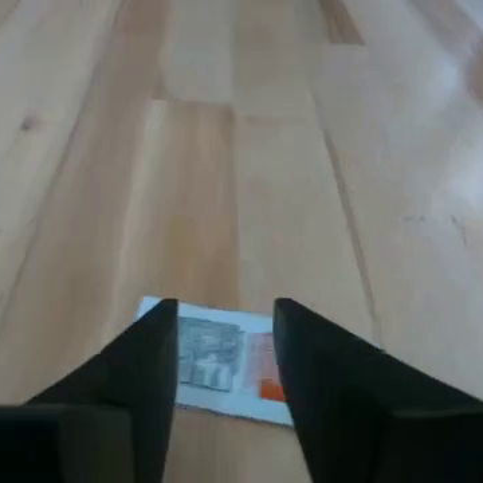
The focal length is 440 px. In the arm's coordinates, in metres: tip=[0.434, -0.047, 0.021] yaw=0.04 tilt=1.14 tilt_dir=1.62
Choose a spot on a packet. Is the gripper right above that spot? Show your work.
Packet: at (219, 361)
Where the gripper would land: (225, 375)
Offset right in the image: about -0.002 m
Offset up in the image: about 0.005 m
Image right, in the arm's axes = (cos(yaw), sin(yaw)) = (cos(0.04), sin(0.04)) = (0.999, 0.040)
Image up, in the arm's axes = (-sin(yaw), cos(yaw)) = (-0.040, 0.999)
Move = offset right * image right + offset up * image up = -0.002 * (0.999, 0.040) + 0.005 * (-0.040, 0.999) = (-0.002, 0.005) m
Target = tip + move = (0.434, -0.047) + (-0.002, 0.005) = (0.432, -0.042) m
Length of the move = sqrt((-0.002)^2 + 0.005^2) = 0.005 m
Lined up (within 0.02 m)? 0.005 < 0.02, so yes
